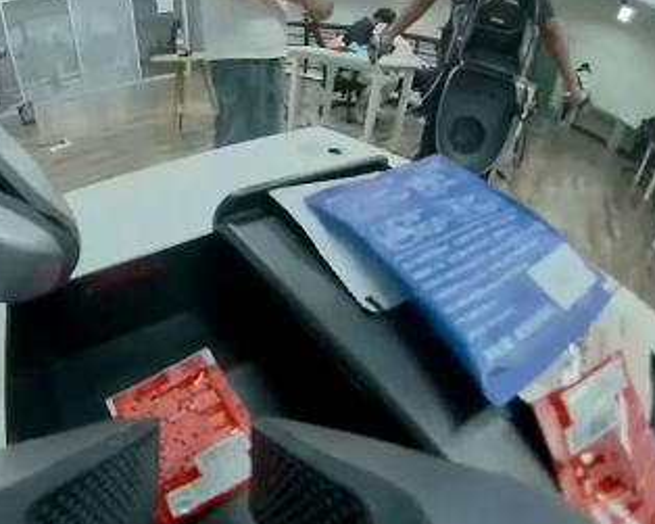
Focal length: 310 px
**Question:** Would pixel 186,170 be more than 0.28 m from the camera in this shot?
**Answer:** Yep

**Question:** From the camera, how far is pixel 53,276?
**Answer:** 0.061 m

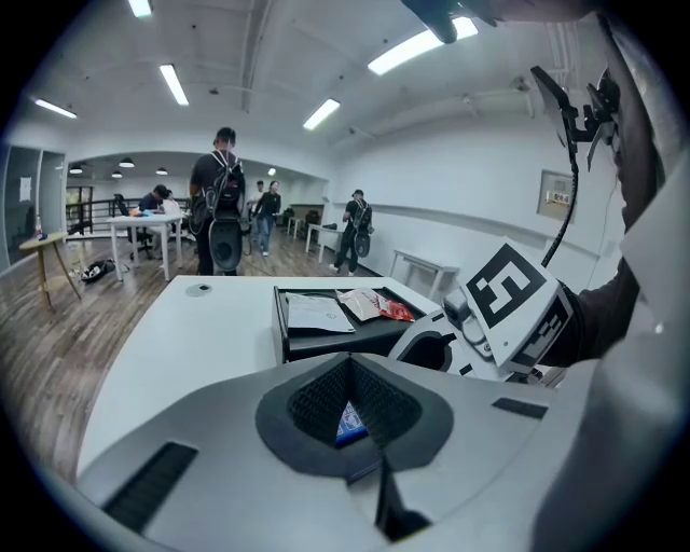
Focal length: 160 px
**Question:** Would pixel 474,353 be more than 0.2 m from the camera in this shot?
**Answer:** Nope

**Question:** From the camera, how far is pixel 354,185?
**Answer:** 3.670 m

